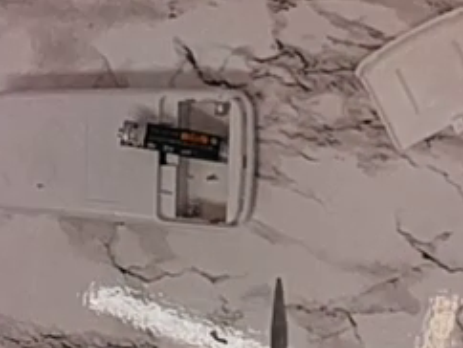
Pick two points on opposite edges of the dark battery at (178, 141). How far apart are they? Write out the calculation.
Physical size ≈ 4.1 cm
Edges: (119, 132), (226, 149)
Size in pixels = sqrt((226 - 119)^2 + (149 - 132)^2) = 108 px
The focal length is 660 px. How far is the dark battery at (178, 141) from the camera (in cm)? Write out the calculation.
Distance from the camera = focal length * physical size / size in pixels = 660 * 4.1 / 108 = 25.1 cm
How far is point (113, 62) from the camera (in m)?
0.27
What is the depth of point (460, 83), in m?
0.22
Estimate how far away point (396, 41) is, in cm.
22.5
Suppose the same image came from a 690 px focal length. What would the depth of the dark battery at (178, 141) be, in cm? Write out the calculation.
Distance from the camera = focal length * physical size / size in pixels = 690 * 4.1 / 108 = 26.2 cm
